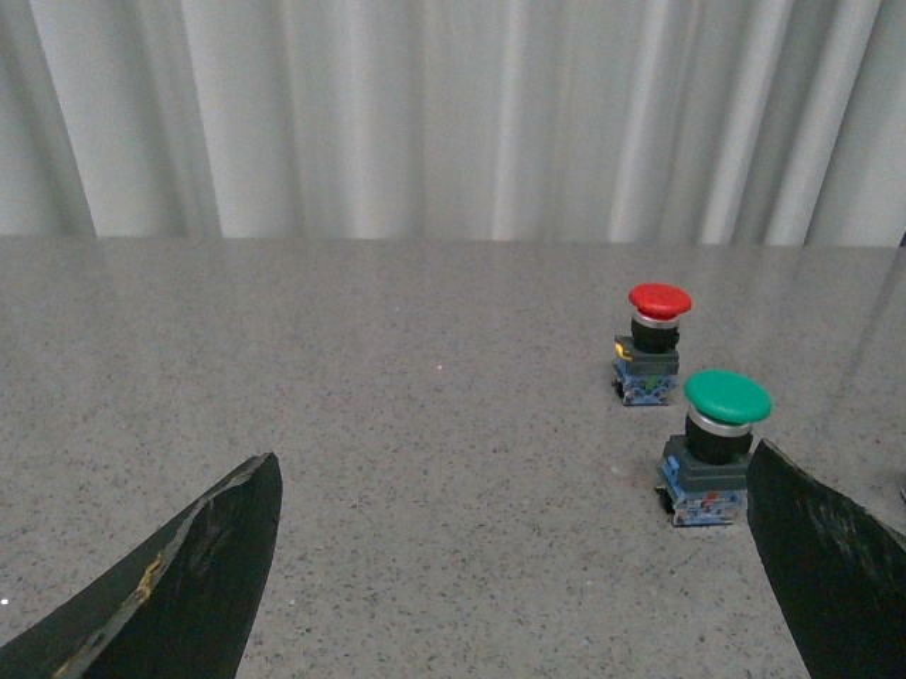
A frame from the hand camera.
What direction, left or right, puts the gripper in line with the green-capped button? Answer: right
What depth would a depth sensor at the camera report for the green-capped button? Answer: The camera is 10.2 inches from the green-capped button.
